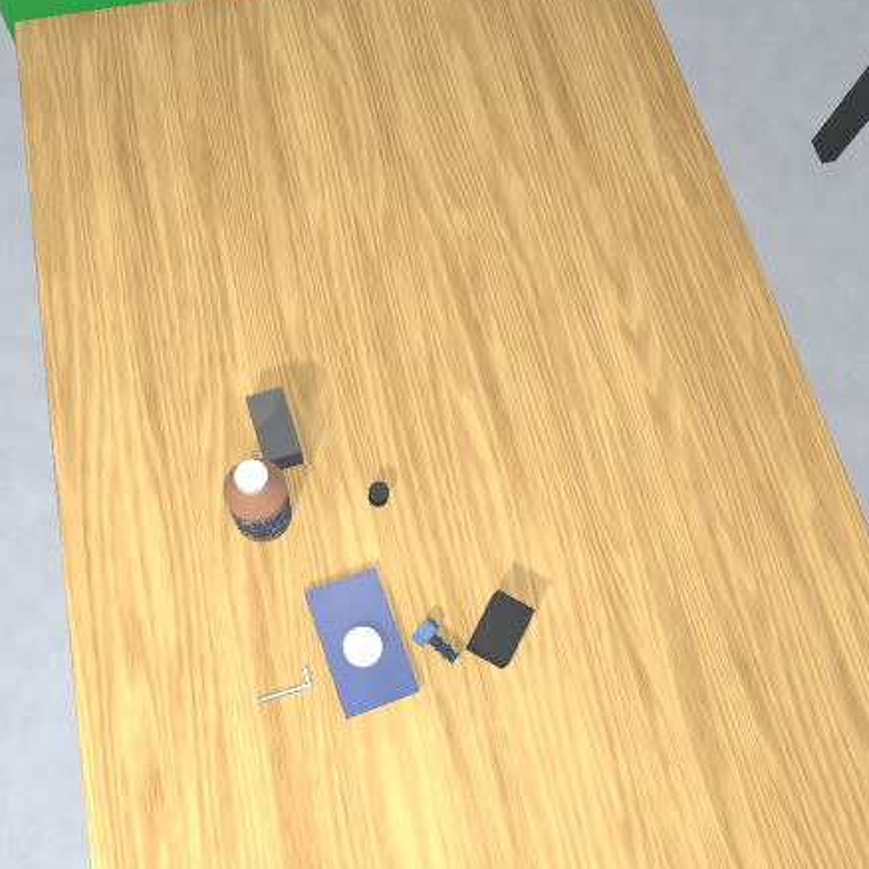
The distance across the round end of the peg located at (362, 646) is 3.8 centimeters.
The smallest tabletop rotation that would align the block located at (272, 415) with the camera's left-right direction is 70 deg.
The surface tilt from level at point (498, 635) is 0 deg.
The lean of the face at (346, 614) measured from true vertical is 90 deg.
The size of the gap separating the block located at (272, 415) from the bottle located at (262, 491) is 1.4 centimeters.
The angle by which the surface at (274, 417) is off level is 0 deg.
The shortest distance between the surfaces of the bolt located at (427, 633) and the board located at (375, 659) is 1.0 centimeters.
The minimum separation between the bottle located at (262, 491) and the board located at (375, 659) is 6.5 centimeters.
